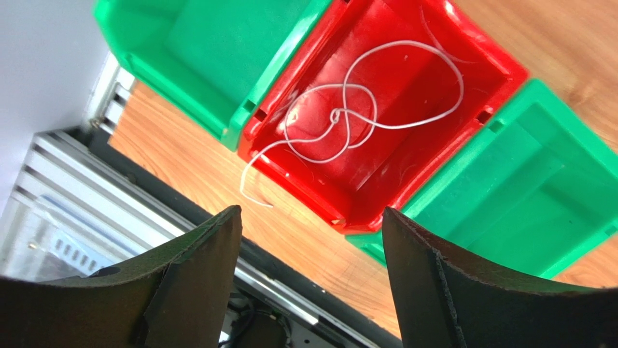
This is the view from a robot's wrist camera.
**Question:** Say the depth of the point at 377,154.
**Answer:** 28.6 centimeters

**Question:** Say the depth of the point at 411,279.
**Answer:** 10.4 centimeters

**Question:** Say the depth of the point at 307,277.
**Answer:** 34.1 centimeters

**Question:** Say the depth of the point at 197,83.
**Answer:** 27.5 centimeters

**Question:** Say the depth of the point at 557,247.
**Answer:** 22.8 centimeters

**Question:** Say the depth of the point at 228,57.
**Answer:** 27.4 centimeters

